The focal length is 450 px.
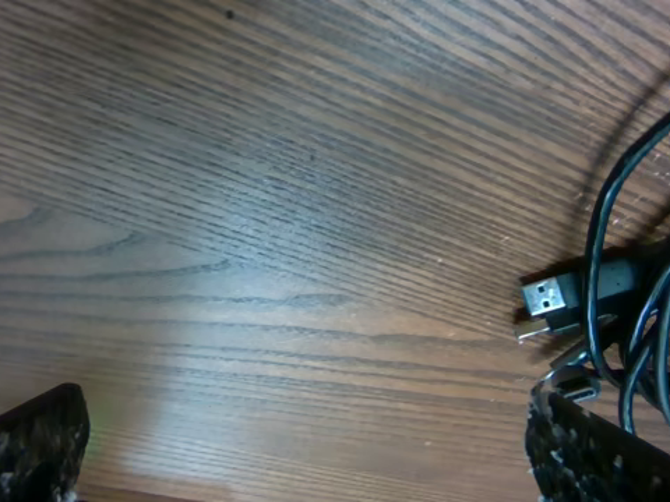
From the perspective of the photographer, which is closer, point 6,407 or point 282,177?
point 282,177

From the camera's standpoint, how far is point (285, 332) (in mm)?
187

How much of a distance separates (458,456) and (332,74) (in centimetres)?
21.7

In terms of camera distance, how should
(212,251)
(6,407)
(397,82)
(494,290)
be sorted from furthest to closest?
(6,407) → (494,290) → (212,251) → (397,82)

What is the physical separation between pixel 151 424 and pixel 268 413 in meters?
0.059

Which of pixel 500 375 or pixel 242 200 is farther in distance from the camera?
pixel 500 375

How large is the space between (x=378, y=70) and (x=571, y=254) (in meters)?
0.102

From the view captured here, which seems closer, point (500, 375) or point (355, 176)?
point (355, 176)

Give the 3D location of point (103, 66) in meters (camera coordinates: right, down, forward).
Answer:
(-0.064, -0.051, 0.122)

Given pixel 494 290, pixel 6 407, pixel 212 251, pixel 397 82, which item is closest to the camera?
pixel 397 82

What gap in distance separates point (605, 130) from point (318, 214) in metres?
0.093

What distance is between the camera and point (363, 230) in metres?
0.160

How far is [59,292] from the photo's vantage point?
0.545 feet

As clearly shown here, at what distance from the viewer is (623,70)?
0.134m

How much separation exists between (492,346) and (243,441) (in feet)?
0.434

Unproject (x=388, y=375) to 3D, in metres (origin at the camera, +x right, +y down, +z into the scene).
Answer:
(0.024, 0.057, 0.207)

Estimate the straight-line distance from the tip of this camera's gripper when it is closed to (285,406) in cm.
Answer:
12.9

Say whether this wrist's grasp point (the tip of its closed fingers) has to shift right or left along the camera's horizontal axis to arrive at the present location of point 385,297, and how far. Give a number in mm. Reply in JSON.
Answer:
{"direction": "right", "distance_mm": 25}

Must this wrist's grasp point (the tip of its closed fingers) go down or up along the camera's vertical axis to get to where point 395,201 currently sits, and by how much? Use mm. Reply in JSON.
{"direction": "up", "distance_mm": 51}

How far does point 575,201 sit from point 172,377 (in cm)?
17.6

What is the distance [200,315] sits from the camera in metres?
0.178

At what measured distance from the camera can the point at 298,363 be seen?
198 millimetres

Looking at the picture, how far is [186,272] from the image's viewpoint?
6.50 inches

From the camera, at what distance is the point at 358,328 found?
18.8cm

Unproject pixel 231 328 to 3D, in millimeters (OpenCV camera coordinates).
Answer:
(-43, 32, 183)

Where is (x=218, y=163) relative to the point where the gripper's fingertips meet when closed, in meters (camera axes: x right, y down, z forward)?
(-0.031, -0.061, 0.046)

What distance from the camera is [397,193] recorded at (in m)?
0.152
